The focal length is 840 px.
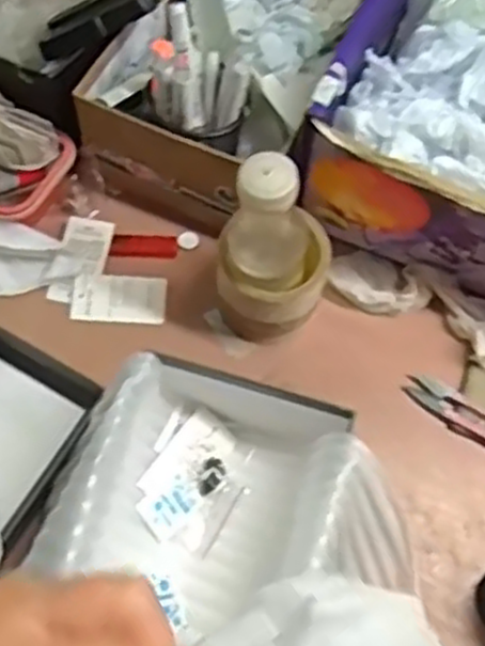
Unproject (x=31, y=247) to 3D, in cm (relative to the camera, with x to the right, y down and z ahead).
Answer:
(-18.5, -6.7, 72.2)

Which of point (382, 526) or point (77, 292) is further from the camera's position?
point (77, 292)

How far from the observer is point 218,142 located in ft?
2.289

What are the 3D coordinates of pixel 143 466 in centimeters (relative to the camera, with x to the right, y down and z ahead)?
(-7.3, 10.5, 62.7)

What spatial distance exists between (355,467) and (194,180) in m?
0.287

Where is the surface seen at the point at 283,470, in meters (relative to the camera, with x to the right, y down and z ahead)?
(0.030, 0.108, 0.636)

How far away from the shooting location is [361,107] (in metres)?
0.653

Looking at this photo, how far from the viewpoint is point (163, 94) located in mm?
659

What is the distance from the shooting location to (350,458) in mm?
567

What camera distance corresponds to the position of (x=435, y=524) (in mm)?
652

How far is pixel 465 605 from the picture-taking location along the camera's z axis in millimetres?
628

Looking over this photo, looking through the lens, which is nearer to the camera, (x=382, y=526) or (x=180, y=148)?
(x=382, y=526)

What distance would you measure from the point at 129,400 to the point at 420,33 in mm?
411

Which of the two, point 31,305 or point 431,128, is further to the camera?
point 31,305

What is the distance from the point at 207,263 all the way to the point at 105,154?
132 mm

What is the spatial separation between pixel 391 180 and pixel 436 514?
0.843ft

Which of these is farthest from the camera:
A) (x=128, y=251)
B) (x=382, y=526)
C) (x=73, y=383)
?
(x=128, y=251)

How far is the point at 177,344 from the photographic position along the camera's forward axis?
698 millimetres

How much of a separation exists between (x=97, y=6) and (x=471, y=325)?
413 mm

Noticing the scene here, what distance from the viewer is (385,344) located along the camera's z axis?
0.706 m

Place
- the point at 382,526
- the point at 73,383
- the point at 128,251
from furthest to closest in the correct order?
the point at 128,251
the point at 73,383
the point at 382,526

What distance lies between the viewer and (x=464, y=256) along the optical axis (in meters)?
0.685

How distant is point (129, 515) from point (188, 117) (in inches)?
12.48
